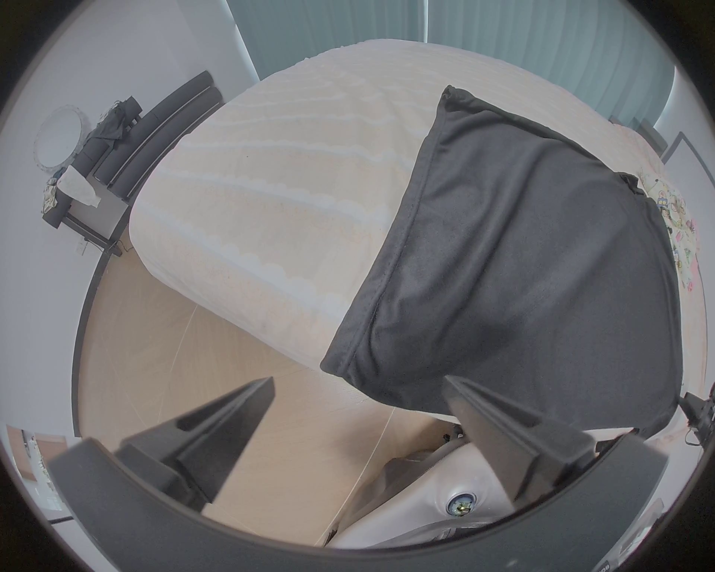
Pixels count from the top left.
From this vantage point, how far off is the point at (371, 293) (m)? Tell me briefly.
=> The range from the camera to the point at (371, 293) is 0.127 metres.
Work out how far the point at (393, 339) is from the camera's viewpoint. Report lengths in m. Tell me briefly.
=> The estimated depth of the point at (393, 339) from the camera is 0.118 metres.
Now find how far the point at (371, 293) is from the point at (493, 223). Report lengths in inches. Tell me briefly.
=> Measured point to point, the point at (493, 223) and the point at (371, 293) are 4.6 inches apart.
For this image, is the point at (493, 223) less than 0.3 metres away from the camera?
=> Yes.
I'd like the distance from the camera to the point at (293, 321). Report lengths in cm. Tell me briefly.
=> In camera coordinates, the point at (293, 321) has a depth of 13.5 centimetres.
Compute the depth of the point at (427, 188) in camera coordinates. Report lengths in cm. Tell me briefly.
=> Seen from the camera, the point at (427, 188) lies at a depth of 15.2 centimetres.
